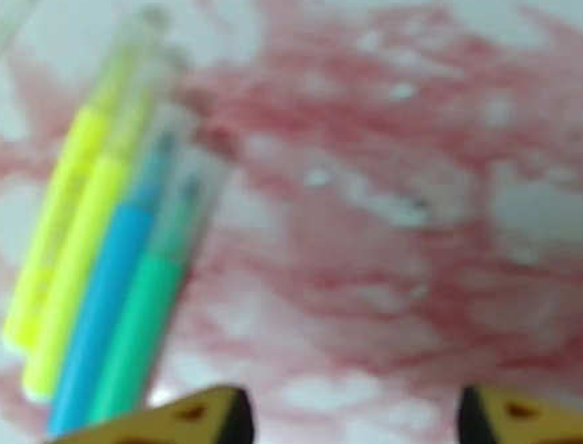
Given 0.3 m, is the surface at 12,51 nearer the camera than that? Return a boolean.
True

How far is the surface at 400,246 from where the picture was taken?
Around 0.16 m.

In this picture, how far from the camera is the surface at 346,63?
Around 0.17 m.

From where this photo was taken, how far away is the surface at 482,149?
Around 0.16 m.

